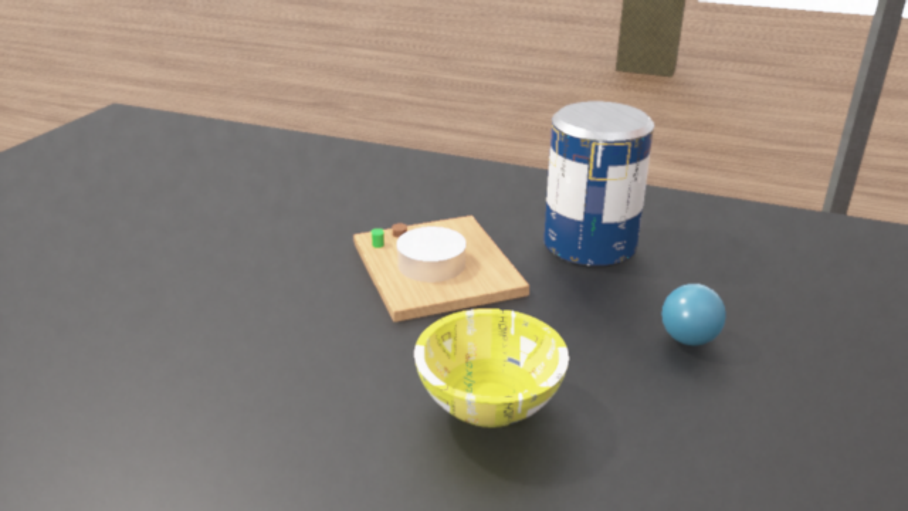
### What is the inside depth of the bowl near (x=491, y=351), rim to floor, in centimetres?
4 centimeters.

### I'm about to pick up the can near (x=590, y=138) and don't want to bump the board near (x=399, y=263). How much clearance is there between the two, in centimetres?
4 centimeters.

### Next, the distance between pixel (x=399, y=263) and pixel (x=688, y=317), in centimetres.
21 centimeters.

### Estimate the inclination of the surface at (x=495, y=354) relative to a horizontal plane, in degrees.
53°.

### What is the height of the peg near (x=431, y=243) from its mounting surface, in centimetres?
2 centimeters.

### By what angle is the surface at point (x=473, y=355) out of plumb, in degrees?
37°.

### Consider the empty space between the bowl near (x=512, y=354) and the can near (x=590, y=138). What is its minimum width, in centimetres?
13 centimeters.

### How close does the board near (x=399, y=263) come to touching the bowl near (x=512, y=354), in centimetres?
7 centimeters.

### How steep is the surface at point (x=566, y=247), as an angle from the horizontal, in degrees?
90°.

